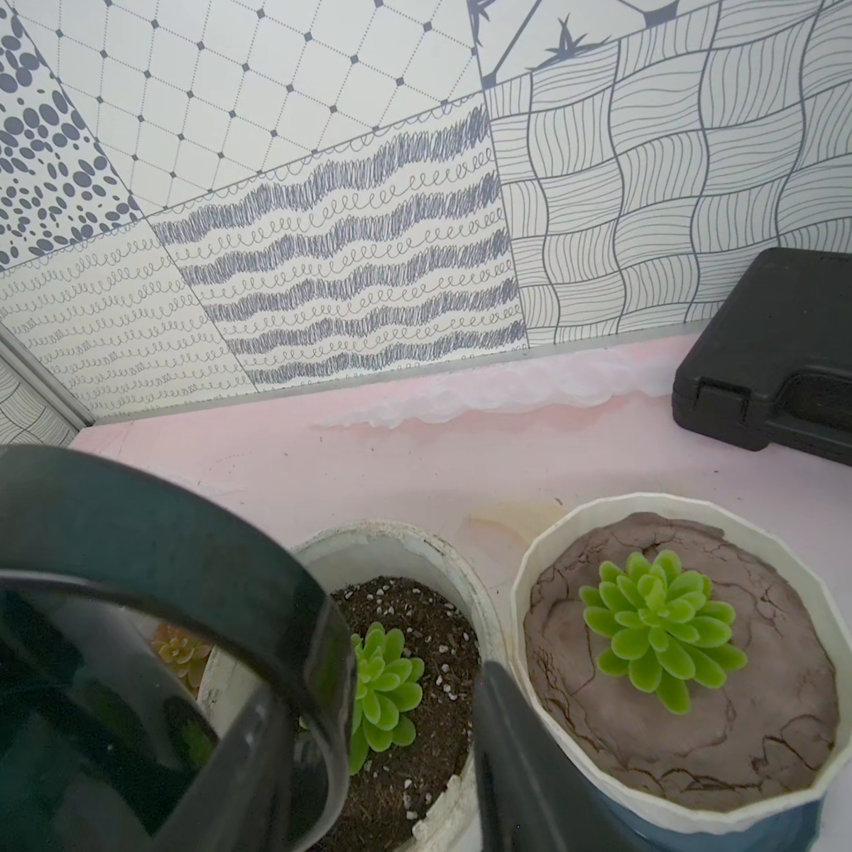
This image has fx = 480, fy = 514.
How far is the succulent at (x=661, y=637) from my fingertips? In centimetres, please. Answer: 18.1 centimeters.
